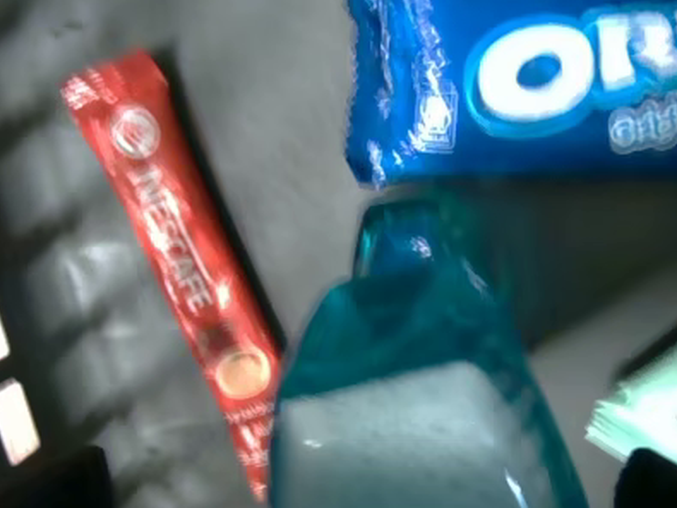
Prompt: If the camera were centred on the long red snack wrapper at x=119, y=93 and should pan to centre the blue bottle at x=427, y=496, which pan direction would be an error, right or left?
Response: left

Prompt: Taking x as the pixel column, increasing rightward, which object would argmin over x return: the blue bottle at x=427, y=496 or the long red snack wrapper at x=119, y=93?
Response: the long red snack wrapper

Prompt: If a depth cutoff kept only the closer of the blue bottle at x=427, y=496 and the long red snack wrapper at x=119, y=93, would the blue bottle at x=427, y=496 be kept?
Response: yes

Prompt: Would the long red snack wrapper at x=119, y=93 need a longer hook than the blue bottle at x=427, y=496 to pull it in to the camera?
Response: yes

